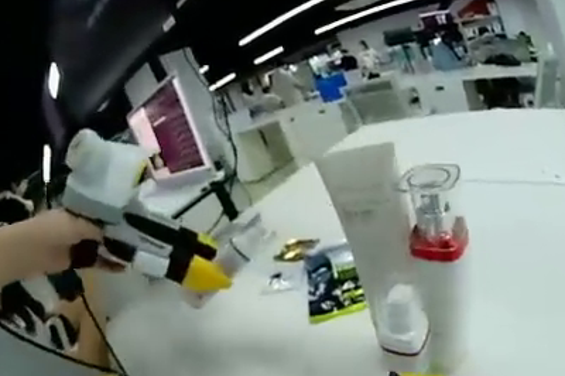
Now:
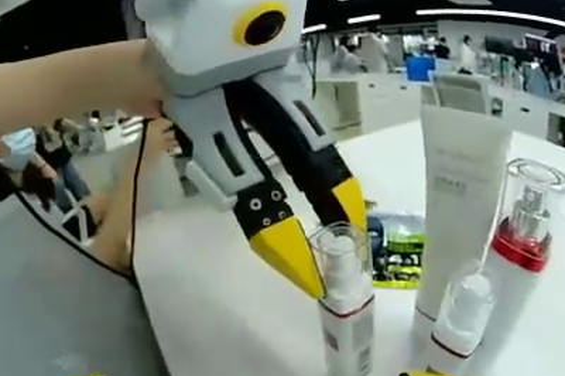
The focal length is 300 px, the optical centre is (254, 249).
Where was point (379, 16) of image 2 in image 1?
[282, 48]
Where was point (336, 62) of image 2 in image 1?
[255, 106]
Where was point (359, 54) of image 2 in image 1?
[274, 91]
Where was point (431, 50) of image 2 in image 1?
[338, 64]
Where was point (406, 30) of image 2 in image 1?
[310, 53]
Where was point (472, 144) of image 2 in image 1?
[364, 175]
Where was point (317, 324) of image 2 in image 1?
[293, 366]
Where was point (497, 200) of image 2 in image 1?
[402, 212]
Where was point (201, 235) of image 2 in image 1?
[171, 317]
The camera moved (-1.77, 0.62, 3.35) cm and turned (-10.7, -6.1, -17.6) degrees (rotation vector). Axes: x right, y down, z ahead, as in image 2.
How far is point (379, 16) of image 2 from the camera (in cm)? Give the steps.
Match in image 1: (282, 48)
Lens distortion: too large to triangulate
Estimated depth ≈ 374.3 cm
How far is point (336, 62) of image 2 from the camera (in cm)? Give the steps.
Match in image 1: (255, 106)
Lens distortion: too large to triangulate
Estimated depth ≈ 352.0 cm
